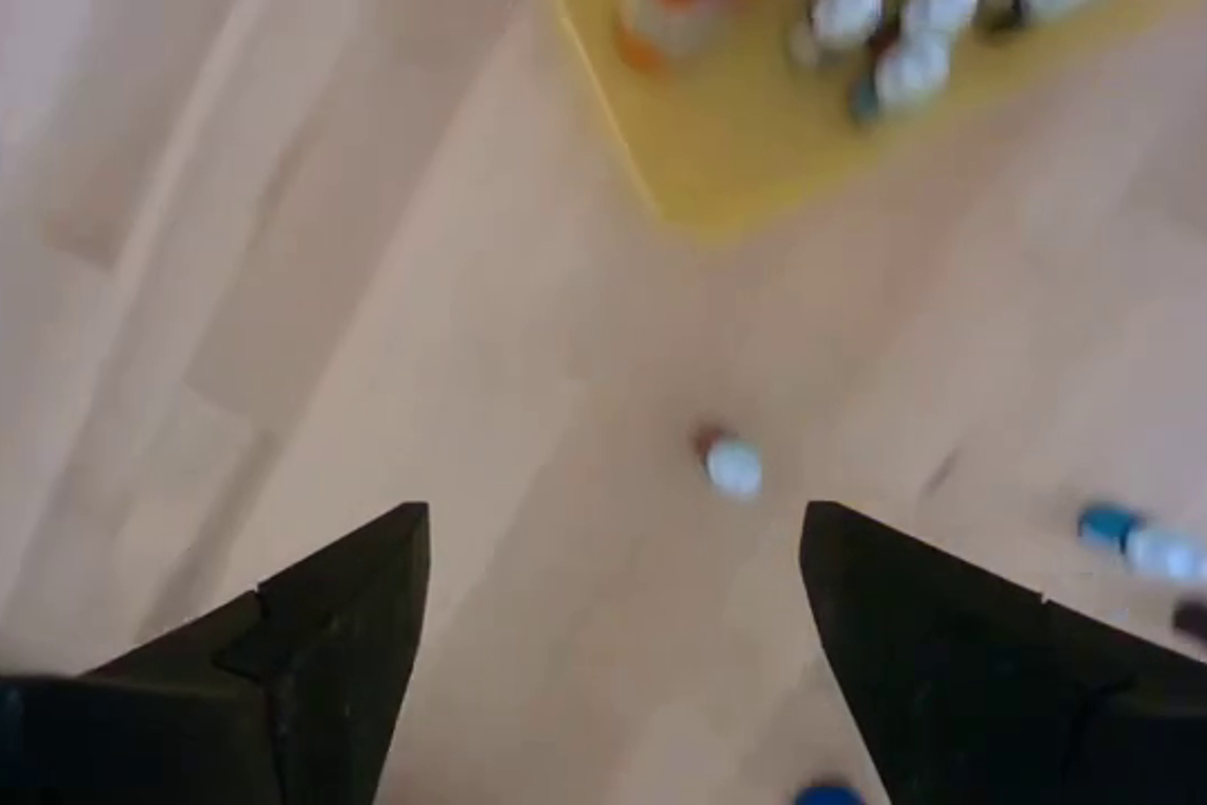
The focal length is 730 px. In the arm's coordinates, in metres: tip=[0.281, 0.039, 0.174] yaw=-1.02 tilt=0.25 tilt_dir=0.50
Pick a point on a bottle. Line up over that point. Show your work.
Bottle: pixel (1163, 555)
Spot straight below the gripper: (549, 413)
Offset right in the image ~ 0.248 m
Offset up in the image ~ -0.058 m
Image right, in the arm's axes = (cos(yaw), sin(yaw)) = (cos(-1.02), sin(-1.02)) = (0.523, -0.852)
Image up, in the arm's axes = (-sin(yaw), cos(yaw)) = (0.852, 0.523)
Move = offset right * image right + offset up * image up = 0.248 * (0.523, -0.852) + (-0.058) * (0.852, 0.523) = (0.080, -0.242) m
New position = tip + move = (0.281, 0.039) + (0.080, -0.242) = (0.361, -0.203) m
Length of the move = sqrt(0.080**2 + (-0.242)**2) = 0.255 m
Already lined up (within 0.02 m)? 0.255 >= 0.02, so no
